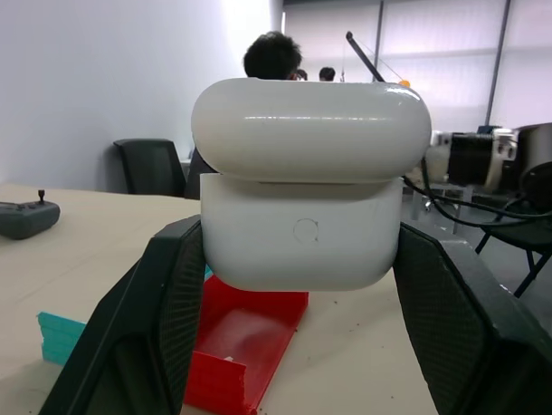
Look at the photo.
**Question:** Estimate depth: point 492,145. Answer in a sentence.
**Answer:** From the lens, point 492,145 is about 34.3 cm away.

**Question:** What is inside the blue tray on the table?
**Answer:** The tray is red rather than blue, and the part of it in view looks mostly empty.

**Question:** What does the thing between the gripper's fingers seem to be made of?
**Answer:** Glossy hard plastic

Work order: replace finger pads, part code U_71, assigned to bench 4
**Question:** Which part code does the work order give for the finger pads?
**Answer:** U_71

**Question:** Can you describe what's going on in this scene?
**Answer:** A black gripper is holding a glossy white earbud case above a pale table. A red open-topped tray and a teal object are on the table, with a dark controller off to the left. Behind them are dark chairs, a few people and large bright windows.

